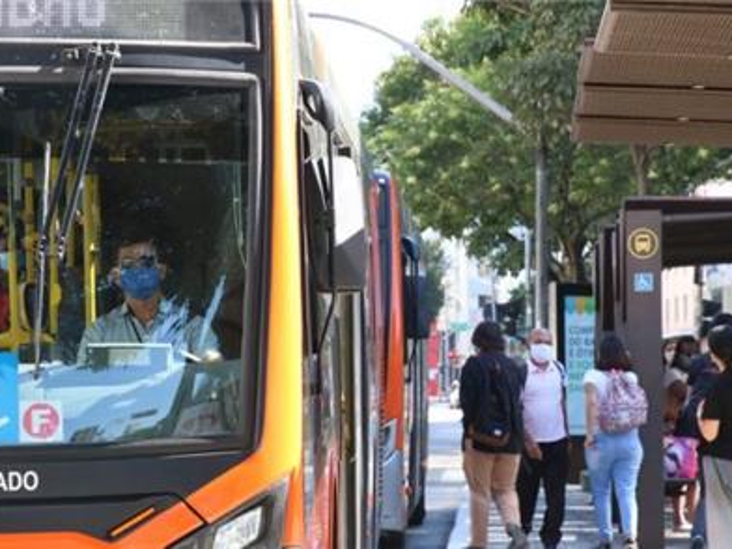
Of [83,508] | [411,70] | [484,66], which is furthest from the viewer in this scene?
[411,70]

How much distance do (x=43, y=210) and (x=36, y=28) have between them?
656 mm

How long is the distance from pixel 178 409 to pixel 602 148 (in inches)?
1241

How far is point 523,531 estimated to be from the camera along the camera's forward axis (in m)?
14.1

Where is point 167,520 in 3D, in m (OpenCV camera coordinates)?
(-0.63, 0.77, 5.57)

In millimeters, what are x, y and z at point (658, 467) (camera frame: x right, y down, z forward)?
(2161, 1431, 13287)

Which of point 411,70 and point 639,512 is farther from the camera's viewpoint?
point 411,70

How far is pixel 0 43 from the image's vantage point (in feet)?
19.3

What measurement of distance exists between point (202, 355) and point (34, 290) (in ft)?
1.91

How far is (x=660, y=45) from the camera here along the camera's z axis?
931 cm

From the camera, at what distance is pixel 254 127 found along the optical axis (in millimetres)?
5934

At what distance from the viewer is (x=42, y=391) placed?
18.5ft

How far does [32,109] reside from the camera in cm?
581

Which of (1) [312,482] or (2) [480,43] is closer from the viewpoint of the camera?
(1) [312,482]

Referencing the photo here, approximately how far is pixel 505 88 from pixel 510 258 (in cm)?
2952

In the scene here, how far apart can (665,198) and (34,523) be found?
8.04 m

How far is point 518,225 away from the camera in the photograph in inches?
1830

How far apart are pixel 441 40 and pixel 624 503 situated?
31.1 metres

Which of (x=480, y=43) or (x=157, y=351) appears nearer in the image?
(x=157, y=351)

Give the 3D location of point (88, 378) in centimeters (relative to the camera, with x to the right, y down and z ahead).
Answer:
(-89, 33, 567)

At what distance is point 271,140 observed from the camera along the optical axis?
234 inches

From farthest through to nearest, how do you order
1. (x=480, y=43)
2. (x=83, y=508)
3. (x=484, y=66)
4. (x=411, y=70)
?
(x=411, y=70) → (x=484, y=66) → (x=480, y=43) → (x=83, y=508)

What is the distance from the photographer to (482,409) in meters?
13.1
